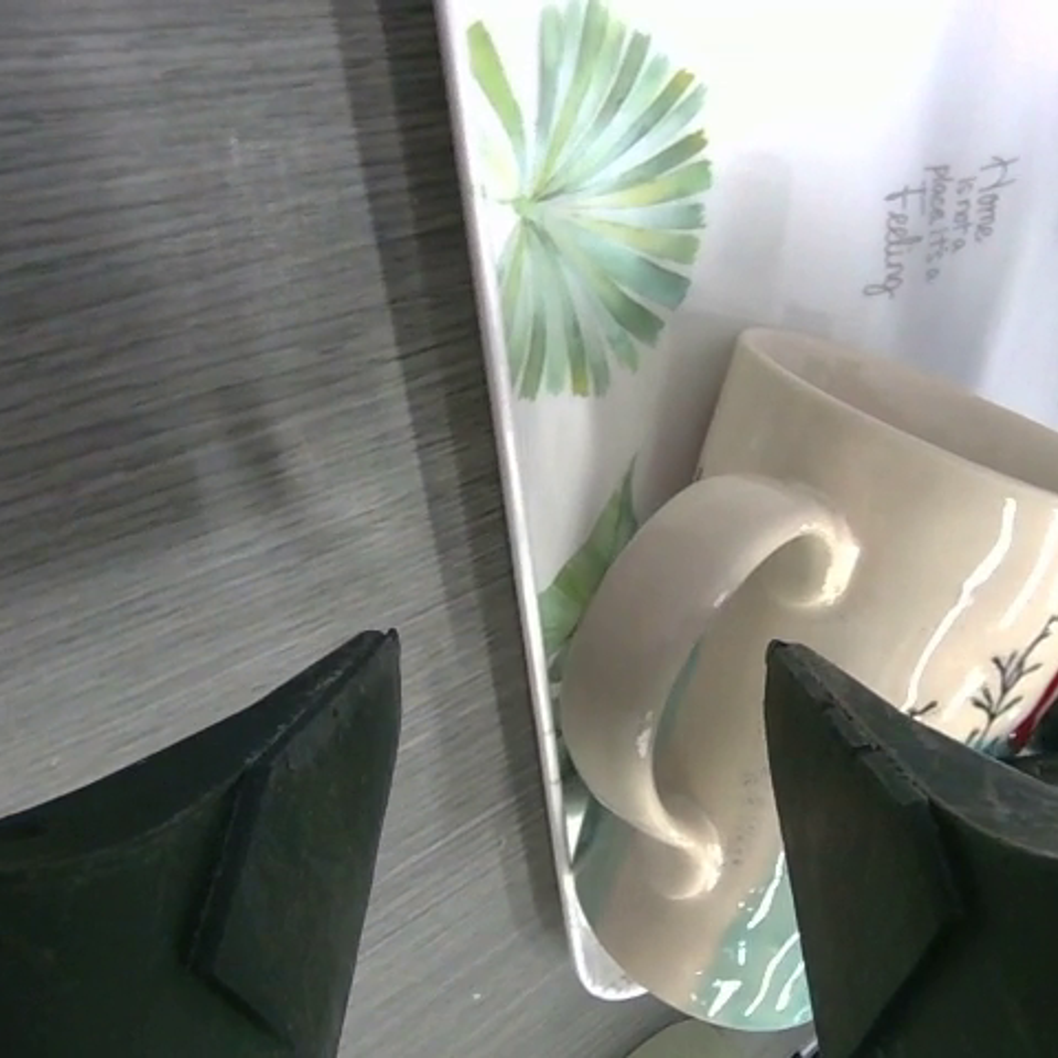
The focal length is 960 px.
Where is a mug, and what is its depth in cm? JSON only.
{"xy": [895, 530], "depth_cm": 16.2}
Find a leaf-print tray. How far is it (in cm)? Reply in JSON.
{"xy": [922, 177], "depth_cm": 23.5}
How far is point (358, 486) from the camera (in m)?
0.178
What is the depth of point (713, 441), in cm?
19.8
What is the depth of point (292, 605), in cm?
17.9
